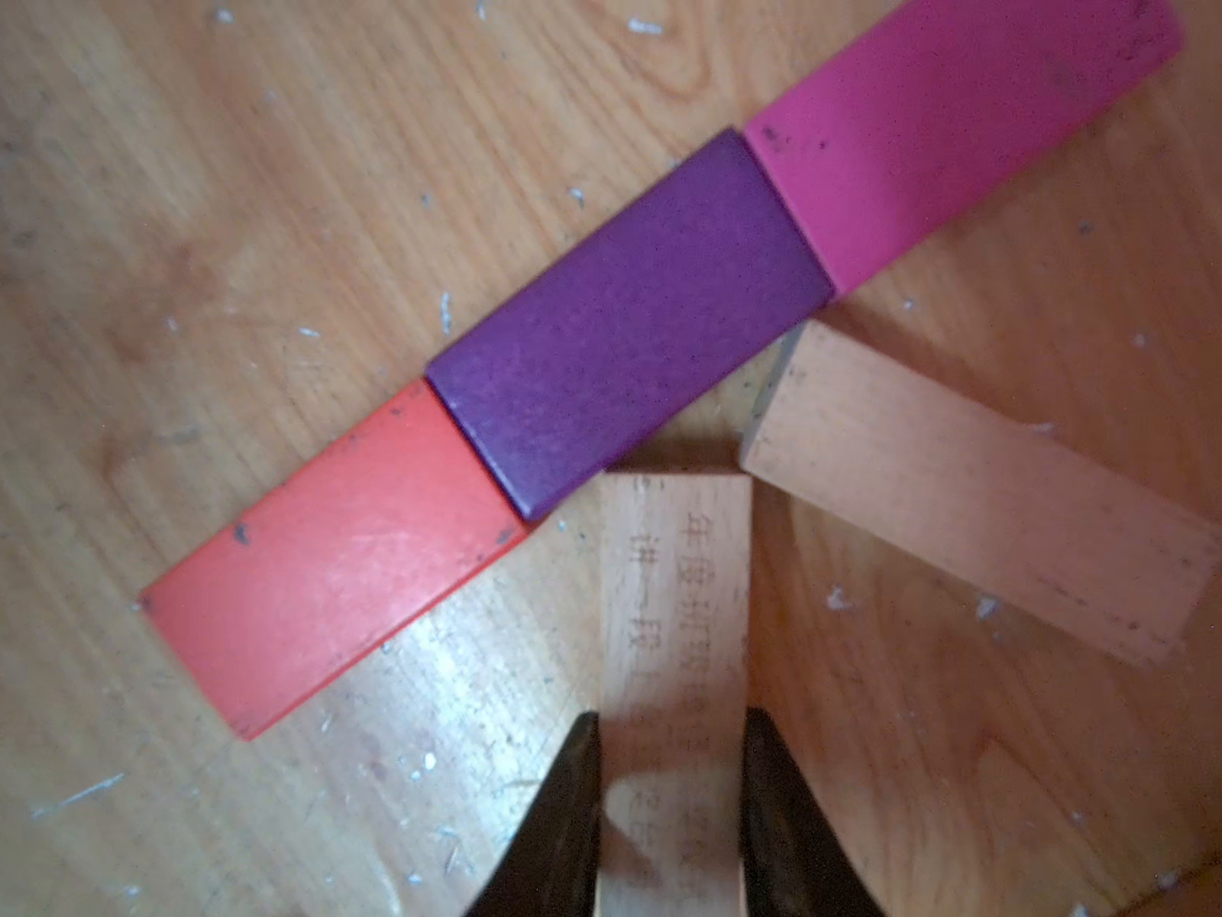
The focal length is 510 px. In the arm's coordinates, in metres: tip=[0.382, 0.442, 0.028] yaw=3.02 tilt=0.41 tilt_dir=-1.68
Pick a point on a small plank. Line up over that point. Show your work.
Small plank: at (858, 437)
Spot straight below the gripper: (676, 739)
Offset right in the picture ~ 0.028 m
Offset up in the picture ~ 0.052 m
Picture right, in the arm's axes = (cos(yaw), sin(yaw)) = (cos(3.02), sin(3.02)) = (-0.993, 0.121)
Picture up, in the arm's axes = (-sin(yaw), cos(yaw)) = (-0.121, -0.993)
Move = offset right * picture right + offset up * picture up = 0.028 * (-0.993, 0.121) + 0.052 * (-0.121, -0.993) = (-0.034, -0.048) m
New position = tip + move = (0.382, 0.442) + (-0.034, -0.048) = (0.348, 0.394) m
Distance to move = sqrt((-0.034)**2 + (-0.048)**2) = 0.059 m
Lined up before moving (within 0.02 m)? 0.059 >= 0.02, so no
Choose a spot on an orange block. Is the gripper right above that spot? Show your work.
Orange block: at (390, 520)
Spot straight below the gripper: (676, 739)
Offset right in the picture ~ -0.047 m
Offset up in the picture ~ 0.040 m
Picture right, in the arm's axes = (cos(yaw), sin(yaw)) = (cos(3.02), sin(3.02)) = (-0.993, 0.121)
Picture up, in the arm's axes = (-sin(yaw), cos(yaw)) = (-0.121, -0.993)
Move = offset right * picture right + offset up * picture up = -0.047 * (-0.993, 0.121) + 0.040 * (-0.121, -0.993) = (0.042, -0.045) m
New position = tip + move = (0.382, 0.442) + (0.042, -0.045) = (0.424, 0.397) m
Distance to move = sqrt(0.042**2 + (-0.045)**2) = 0.062 m
Lined up (within 0.02 m)? 0.062 >= 0.02, so no
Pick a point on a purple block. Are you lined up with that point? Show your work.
Purple block: at (696, 278)
Spot straight below the gripper: (676, 739)
Offset right in the picture ~ 0.002 m
Offset up in the picture ~ 0.075 m
Picture right, in the arm's axes = (cos(yaw), sin(yaw)) = (cos(3.02), sin(3.02)) = (-0.993, 0.121)
Picture up, in the arm's axes = (-sin(yaw), cos(yaw)) = (-0.121, -0.993)
Move = offset right * picture right + offset up * picture up = 0.002 * (-0.993, 0.121) + 0.075 * (-0.121, -0.993) = (-0.011, -0.074) m
New position = tip + move = (0.382, 0.442) + (-0.011, -0.074) = (0.371, 0.368) m
Distance to move = sqrt((-0.011)**2 + (-0.074)**2) = 0.075 m
Lined up (within 0.02 m)? 0.075 >= 0.02, so no
